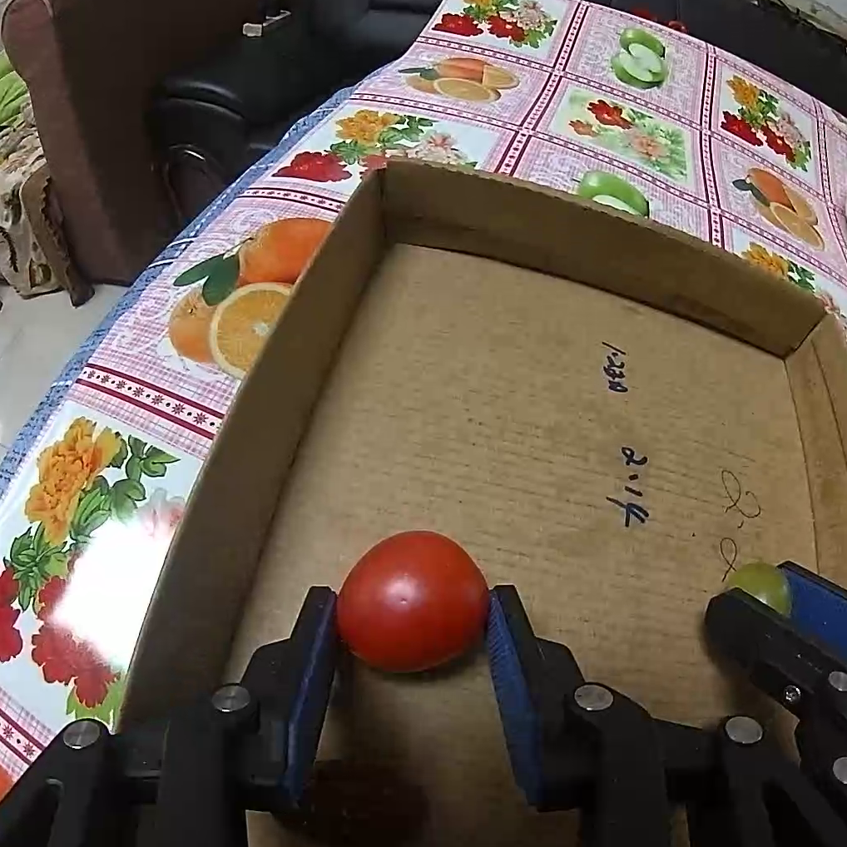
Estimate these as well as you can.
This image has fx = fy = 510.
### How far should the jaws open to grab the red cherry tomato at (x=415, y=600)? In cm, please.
approx. 3.4 cm

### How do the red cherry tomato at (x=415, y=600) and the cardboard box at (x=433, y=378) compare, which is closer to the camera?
the red cherry tomato

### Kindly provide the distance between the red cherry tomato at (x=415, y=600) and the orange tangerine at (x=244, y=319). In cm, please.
approx. 12.6 cm

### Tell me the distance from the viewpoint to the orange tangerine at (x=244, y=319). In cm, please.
approx. 17.7 cm

